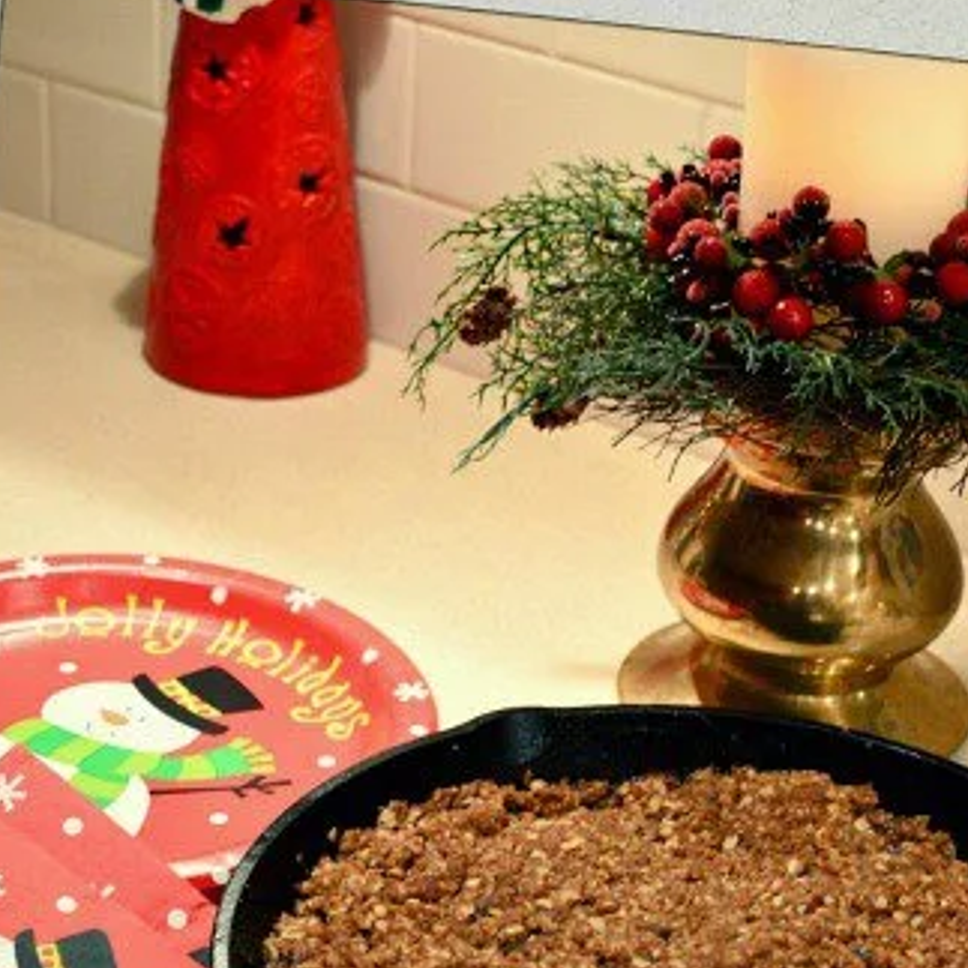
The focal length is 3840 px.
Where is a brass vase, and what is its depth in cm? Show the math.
Location: (810, 594)
Edge pixels: (660, 552), (942, 630)
Apparent size = sqrt((942 - 660)^2 + (630 - 552)^2) = 293 px
Actual size: about 10.0 cm
Distance from the camera = focal length * actual size / apparent size = 3840 * 10.0 / 293 = 131.1 cm
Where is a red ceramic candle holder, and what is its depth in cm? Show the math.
Location: (256, 208)
Edge pixels: (253, 397), (265, 4)
Apparent size = sqrt((265 - 253)^2 + (397 - 4)^2) = 393 px
Actual size: about 14.9 cm
Distance from the camera = focal length * actual size / apparent size = 3840 * 14.9 / 393 = 145.6 cm
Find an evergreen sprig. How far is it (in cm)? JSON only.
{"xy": [825, 376], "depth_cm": 123.9}
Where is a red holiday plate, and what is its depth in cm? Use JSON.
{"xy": [157, 693], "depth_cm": 134.9}
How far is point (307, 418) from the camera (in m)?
1.432
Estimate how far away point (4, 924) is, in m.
1.227
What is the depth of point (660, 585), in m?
1.337
